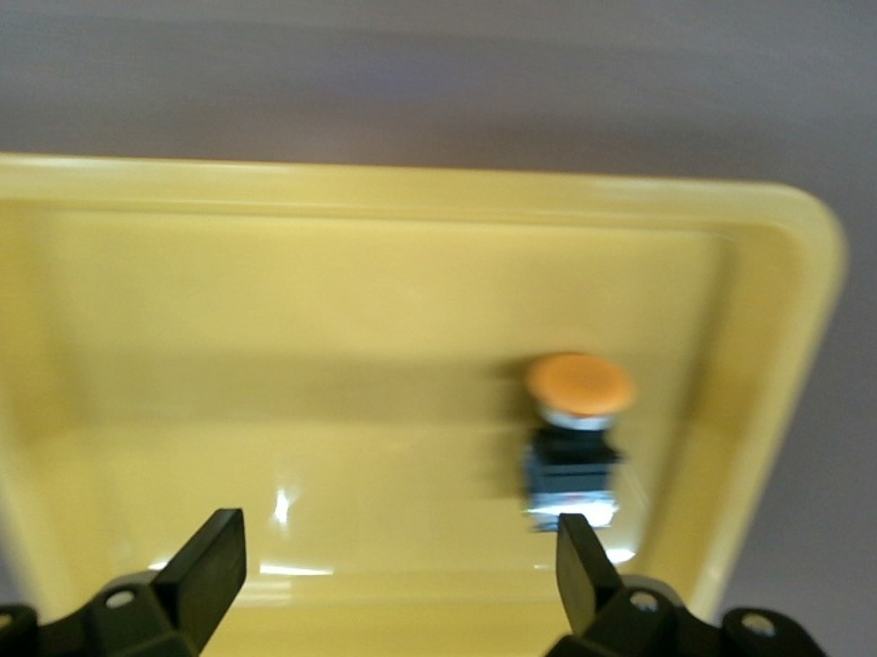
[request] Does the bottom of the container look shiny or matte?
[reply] It looks smooth and shiny, with bright reflections of light.
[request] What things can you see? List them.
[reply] Orange-capped push button, yellow bin, black gripper fingers, grey surface
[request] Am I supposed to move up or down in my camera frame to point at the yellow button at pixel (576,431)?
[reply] up
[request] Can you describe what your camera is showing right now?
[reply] A slightly blurry view past two black gripper fingers into a yellow plastic bin that holds a push button switch with an orange cap, on a grey surface.
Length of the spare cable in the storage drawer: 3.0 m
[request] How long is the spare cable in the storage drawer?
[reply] 3.0 m
